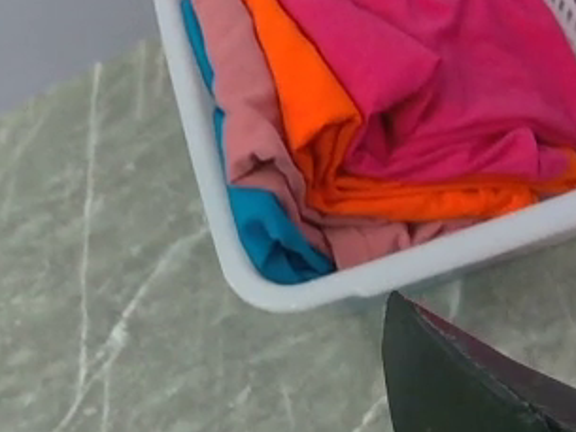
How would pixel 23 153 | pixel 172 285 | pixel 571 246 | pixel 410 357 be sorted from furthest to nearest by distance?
1. pixel 23 153
2. pixel 172 285
3. pixel 571 246
4. pixel 410 357

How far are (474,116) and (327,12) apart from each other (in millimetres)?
111

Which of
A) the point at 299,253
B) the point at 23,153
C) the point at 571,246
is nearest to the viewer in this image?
the point at 299,253

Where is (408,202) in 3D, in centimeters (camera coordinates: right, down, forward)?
(6.6, -0.7, 42.6)

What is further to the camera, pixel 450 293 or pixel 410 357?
pixel 450 293

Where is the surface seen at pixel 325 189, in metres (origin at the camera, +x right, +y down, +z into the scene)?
(0.020, -0.015, 0.424)

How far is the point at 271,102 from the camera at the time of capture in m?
0.424

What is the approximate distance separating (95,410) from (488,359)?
0.410m

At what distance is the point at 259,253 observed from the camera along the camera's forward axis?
38.9 centimetres

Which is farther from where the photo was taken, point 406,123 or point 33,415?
point 33,415

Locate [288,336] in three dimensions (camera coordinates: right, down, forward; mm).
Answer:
(-1, 76, 471)

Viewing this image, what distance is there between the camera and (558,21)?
488mm

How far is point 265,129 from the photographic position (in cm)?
40.2

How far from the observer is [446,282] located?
0.464 m

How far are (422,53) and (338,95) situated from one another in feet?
0.162

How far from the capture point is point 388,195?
1.399 ft

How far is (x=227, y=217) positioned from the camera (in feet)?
1.299

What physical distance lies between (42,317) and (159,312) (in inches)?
3.72

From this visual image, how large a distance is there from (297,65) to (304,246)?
0.362 feet

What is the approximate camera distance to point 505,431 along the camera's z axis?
0.307 ft

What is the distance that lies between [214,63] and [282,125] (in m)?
0.077

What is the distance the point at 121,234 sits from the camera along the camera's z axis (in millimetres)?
546

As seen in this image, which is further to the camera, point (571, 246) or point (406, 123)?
point (571, 246)
